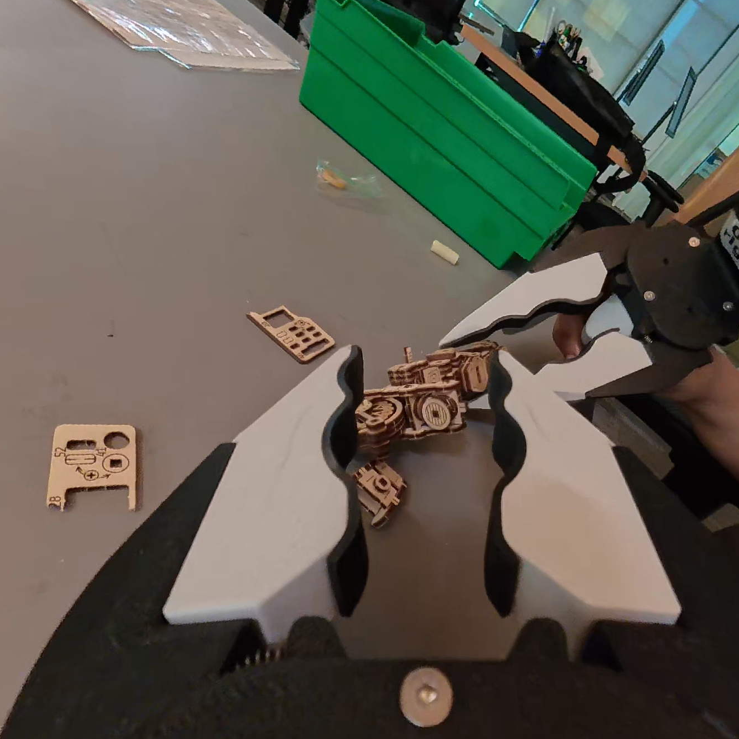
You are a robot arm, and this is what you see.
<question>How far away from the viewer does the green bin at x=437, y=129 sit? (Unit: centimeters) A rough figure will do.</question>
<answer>About 41 centimeters.</answer>
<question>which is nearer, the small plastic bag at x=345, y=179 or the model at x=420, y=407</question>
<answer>The model.</answer>
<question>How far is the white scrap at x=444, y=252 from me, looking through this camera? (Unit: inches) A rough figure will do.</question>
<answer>About 15 inches.</answer>
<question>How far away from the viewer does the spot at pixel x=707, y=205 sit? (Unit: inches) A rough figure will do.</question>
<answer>About 83 inches.</answer>
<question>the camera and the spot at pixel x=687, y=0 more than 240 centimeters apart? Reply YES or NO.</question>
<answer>YES.</answer>
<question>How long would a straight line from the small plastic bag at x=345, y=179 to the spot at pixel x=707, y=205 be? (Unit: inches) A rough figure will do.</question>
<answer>About 100 inches.</answer>
